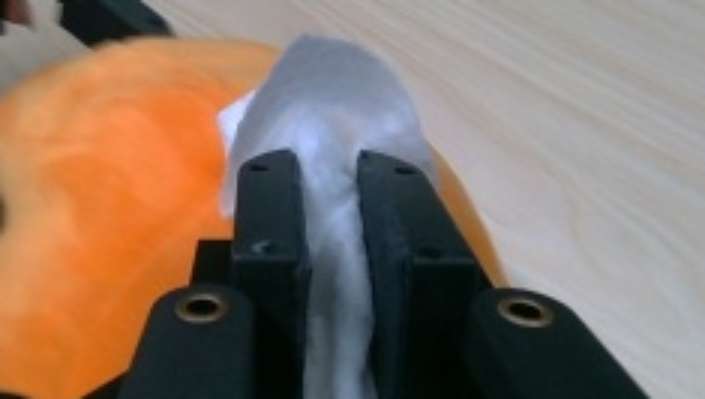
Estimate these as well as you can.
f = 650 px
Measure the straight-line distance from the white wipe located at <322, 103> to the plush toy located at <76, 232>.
4.8 cm
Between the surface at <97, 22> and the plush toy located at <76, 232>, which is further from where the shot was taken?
The surface at <97, 22>
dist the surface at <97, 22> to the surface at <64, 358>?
10.9 cm
